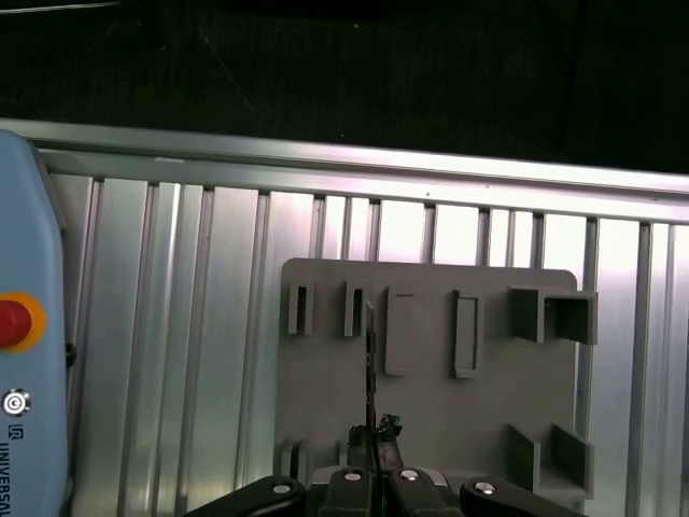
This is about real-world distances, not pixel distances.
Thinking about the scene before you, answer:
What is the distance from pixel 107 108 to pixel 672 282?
121.3cm

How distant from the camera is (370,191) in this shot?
11.97 inches

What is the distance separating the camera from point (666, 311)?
0.305 m

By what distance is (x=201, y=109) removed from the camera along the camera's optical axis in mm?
1074

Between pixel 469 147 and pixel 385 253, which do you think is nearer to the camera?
pixel 385 253

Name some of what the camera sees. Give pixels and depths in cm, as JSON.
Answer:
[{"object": "grey holder tray", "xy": [431, 423], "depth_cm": 29.3}]

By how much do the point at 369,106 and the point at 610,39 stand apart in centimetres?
66.5

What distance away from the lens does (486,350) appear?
29.5cm

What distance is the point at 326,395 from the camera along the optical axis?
292mm

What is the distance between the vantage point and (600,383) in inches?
11.87

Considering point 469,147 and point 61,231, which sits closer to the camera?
point 61,231

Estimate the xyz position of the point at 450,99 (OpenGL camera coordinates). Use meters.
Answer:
(0.271, 0.418, -1.087)

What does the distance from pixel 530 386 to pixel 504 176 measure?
14.9 centimetres

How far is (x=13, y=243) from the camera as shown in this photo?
263mm

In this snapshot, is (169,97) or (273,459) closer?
(273,459)

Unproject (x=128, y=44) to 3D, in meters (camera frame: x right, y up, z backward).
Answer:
(-0.554, 0.560, -1.081)

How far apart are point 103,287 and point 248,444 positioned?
0.149 metres

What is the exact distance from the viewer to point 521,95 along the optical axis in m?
1.092
